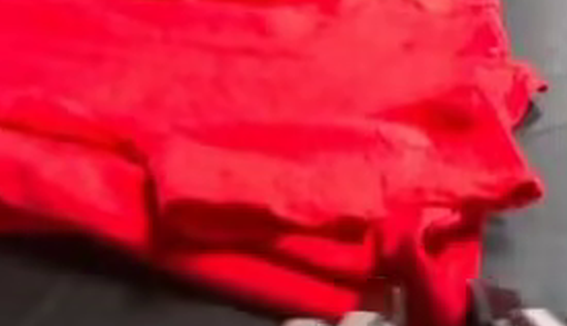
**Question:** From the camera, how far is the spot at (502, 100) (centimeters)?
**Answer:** I'd estimate 33.7 centimeters.

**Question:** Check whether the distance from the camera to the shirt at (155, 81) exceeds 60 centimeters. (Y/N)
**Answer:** N

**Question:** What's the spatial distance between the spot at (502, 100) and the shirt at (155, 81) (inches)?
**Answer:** I'd say 7.3 inches.

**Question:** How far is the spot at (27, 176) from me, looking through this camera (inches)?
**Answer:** Close to 11.5 inches.

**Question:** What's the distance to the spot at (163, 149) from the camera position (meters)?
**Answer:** That's 0.285 meters.

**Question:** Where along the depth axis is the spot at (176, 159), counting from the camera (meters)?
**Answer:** 0.279 meters from the camera.

